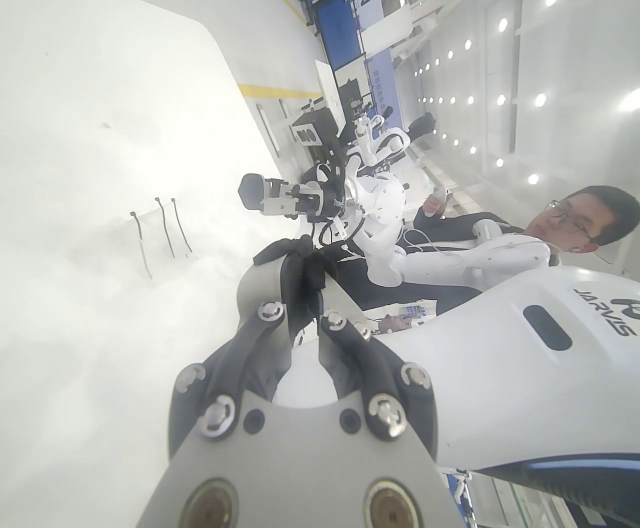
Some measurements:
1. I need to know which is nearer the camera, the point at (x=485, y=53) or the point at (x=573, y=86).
point at (x=573, y=86)
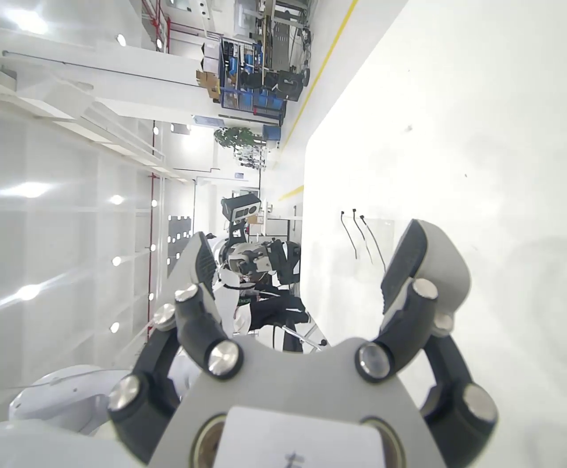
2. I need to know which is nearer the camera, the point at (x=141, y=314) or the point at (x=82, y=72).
point at (x=82, y=72)
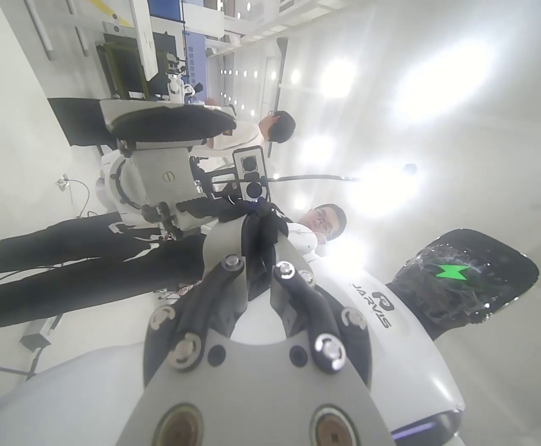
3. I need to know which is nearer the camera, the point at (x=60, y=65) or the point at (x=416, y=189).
point at (x=60, y=65)
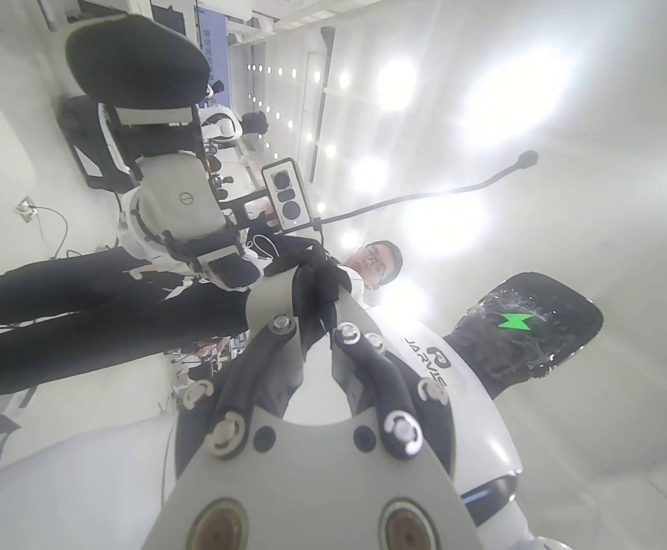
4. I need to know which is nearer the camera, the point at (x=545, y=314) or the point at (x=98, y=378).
point at (x=545, y=314)
